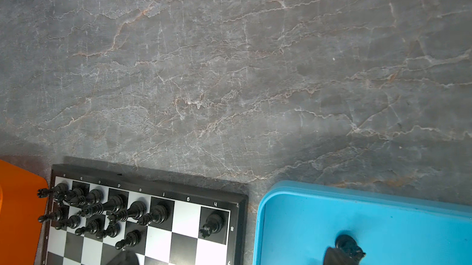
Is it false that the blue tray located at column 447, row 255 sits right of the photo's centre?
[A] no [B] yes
[A] no
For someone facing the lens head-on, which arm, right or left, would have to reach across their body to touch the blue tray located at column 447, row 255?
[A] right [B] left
[A] right
